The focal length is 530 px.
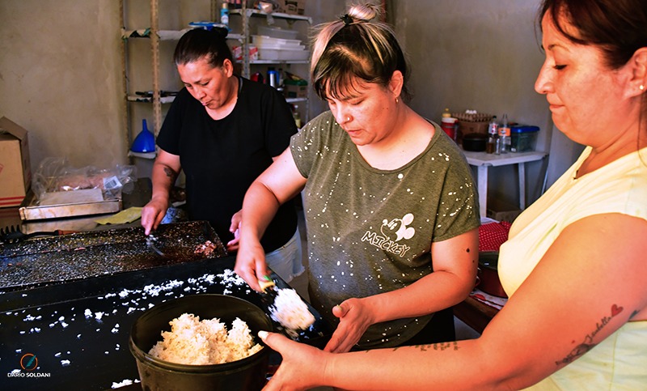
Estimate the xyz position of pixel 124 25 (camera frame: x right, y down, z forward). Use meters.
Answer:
(-1.66, -1.41, 4.39)

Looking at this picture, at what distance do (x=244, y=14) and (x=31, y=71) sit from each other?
1.97 meters

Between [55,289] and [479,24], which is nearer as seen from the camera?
[55,289]

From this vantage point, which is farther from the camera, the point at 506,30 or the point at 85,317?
the point at 506,30

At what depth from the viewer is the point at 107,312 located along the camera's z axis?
5.26 ft

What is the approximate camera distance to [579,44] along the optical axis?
0.88 meters

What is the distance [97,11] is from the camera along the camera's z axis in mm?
4246

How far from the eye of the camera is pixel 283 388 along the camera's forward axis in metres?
1.06

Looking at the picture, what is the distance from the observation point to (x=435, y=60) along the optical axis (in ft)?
19.4

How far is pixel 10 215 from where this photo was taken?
3.15 meters

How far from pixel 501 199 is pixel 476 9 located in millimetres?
1934

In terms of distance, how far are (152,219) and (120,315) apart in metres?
0.73

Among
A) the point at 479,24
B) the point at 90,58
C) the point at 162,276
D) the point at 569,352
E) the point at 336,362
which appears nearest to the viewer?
the point at 569,352

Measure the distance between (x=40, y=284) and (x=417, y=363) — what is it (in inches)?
52.7

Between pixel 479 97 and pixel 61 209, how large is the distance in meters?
4.07

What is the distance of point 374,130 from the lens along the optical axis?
1504mm

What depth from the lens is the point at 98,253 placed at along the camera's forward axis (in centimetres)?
200

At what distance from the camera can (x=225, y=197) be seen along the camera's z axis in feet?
8.11

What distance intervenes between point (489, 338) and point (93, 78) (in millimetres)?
4239

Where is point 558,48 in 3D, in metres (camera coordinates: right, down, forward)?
(0.41, -0.26, 0.92)

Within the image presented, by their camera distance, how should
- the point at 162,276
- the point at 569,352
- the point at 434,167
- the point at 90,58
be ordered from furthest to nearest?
the point at 90,58 → the point at 162,276 → the point at 434,167 → the point at 569,352

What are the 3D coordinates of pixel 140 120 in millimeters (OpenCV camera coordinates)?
(-1647, -676, 4746)

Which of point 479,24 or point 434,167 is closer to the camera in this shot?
point 434,167
